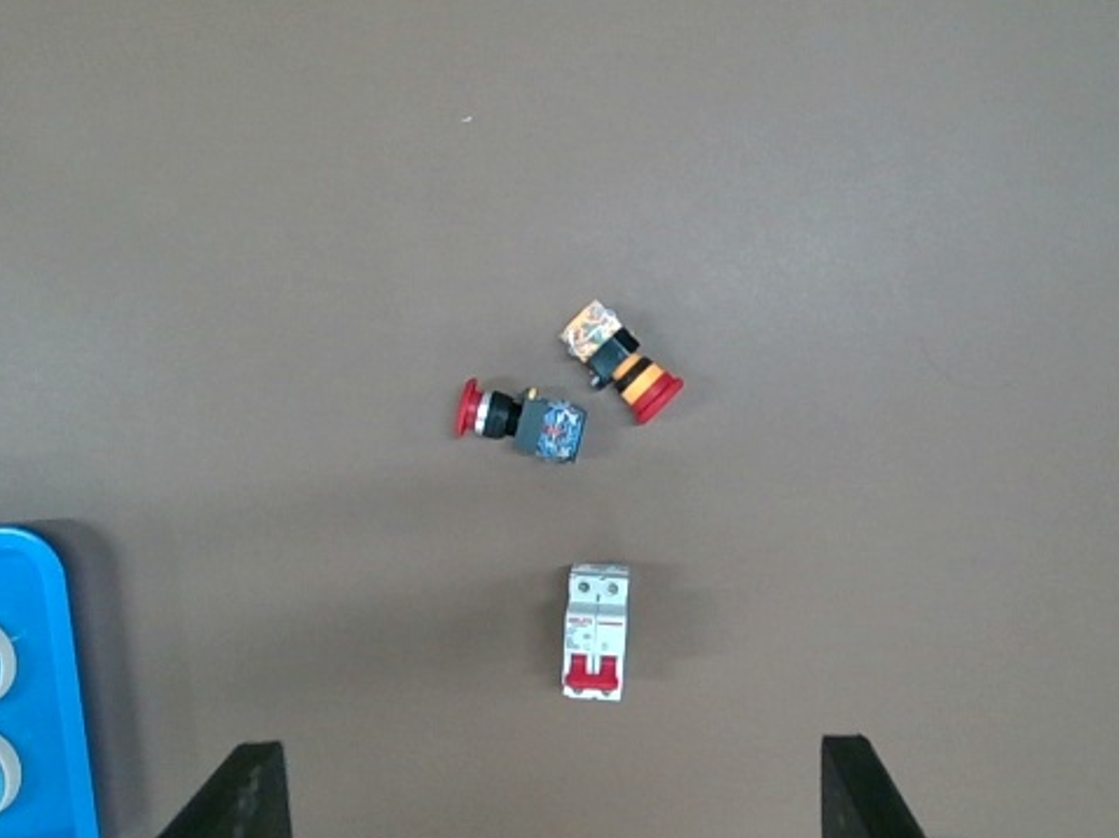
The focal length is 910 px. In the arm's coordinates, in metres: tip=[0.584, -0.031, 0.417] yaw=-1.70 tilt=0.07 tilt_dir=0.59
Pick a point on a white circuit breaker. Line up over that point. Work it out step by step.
White circuit breaker: pixel (595, 633)
Spot straight below the gripper: (619, 474)
Gap right in the image ~ -0.013 m
Gap up in the image ~ -0.085 m
Image right, in the arm's axes = (cos(yaw), sin(yaw)) = (cos(-1.70), sin(-1.70)) = (-0.129, -0.992)
Image up, in the arm's axes = (-sin(yaw), cos(yaw)) = (0.992, -0.129)
Move = gap right * image right + gap up * image up = -0.013 * (-0.129, -0.992) + (-0.085) * (0.992, -0.129) = (-0.083, 0.024) m
Target = tip + move = (0.584, -0.031) + (-0.083, 0.024) = (0.501, -0.007) m
Length of the move = sqrt((-0.083)**2 + 0.024**2) = 0.086 m
Lined up to begin with (within 0.02 m)? 0.086 >= 0.02, so no
